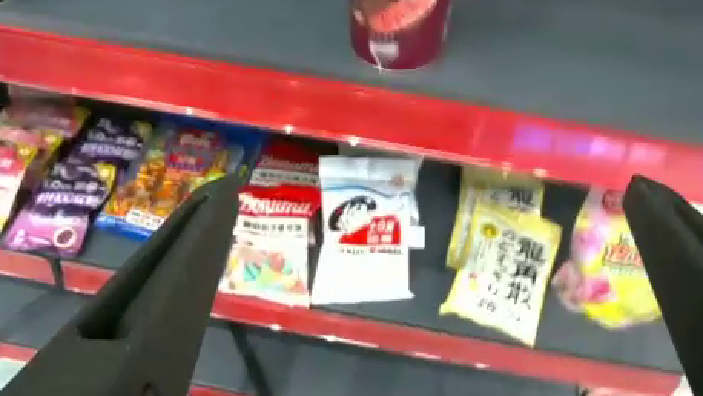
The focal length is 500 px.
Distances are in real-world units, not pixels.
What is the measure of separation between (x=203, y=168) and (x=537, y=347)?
54.3 cm

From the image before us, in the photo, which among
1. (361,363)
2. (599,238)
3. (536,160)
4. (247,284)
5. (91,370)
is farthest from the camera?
(361,363)

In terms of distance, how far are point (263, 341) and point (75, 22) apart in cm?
80.0

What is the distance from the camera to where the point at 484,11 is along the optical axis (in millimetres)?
375

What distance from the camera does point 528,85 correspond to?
0.33 metres

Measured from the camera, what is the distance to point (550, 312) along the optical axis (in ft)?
2.23

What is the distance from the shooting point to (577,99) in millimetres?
322

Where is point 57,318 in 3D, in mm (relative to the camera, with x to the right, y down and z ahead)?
(-612, 252, 1083)

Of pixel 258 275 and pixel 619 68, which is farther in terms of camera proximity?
pixel 258 275

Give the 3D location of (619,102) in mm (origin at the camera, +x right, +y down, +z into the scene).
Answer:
(177, -64, 322)

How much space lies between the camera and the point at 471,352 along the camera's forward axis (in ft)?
2.15

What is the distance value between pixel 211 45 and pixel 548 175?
0.24 meters

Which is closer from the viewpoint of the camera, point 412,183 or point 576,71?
point 576,71

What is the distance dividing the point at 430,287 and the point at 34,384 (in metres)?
0.65

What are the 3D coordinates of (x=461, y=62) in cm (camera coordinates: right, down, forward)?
(7.4, -9.3, 33.9)

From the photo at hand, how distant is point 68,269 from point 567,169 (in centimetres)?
68.6

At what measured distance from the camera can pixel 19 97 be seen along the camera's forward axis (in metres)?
0.89

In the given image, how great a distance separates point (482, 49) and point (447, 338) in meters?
0.42

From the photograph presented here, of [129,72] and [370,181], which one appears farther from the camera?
[370,181]

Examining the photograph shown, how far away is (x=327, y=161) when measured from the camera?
735 mm

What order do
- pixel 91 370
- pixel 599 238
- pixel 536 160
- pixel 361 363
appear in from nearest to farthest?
1. pixel 91 370
2. pixel 536 160
3. pixel 599 238
4. pixel 361 363

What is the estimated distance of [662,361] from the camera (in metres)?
0.66

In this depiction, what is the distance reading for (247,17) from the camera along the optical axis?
1.202ft
